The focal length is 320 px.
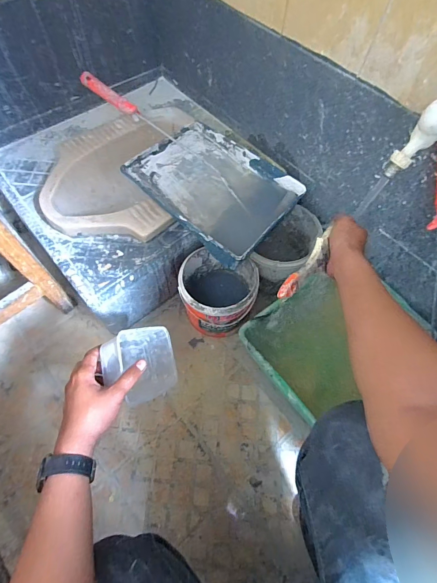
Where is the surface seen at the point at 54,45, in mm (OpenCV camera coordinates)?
(-420, -631, 819)

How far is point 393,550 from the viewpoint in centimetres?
30.4

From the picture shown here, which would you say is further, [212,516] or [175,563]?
[212,516]

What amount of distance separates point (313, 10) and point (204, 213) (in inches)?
16.78

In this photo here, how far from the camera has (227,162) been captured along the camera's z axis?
0.838 metres

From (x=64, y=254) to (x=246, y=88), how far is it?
618mm

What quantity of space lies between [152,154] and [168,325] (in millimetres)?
441

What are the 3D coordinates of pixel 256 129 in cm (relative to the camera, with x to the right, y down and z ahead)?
(10.4, -44.9, 88.3)

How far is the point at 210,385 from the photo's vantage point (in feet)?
2.674

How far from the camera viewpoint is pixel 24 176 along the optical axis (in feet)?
2.822

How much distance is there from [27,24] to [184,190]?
21.17 inches

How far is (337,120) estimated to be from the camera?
0.681 metres

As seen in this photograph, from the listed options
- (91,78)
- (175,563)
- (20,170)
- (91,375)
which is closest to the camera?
(175,563)

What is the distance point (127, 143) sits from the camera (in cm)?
90.6

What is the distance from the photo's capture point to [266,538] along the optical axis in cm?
67.1

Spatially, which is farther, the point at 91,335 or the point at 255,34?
the point at 91,335

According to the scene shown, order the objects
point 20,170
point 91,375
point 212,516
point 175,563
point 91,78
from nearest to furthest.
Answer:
point 175,563 < point 91,375 < point 212,516 < point 91,78 < point 20,170

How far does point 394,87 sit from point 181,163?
0.466 metres

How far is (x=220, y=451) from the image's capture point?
2.448ft

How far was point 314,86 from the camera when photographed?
0.675m

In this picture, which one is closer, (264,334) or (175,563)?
(175,563)

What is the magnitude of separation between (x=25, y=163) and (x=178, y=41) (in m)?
0.550

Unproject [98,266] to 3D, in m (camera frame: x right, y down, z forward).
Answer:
(-0.280, -0.059, 0.746)
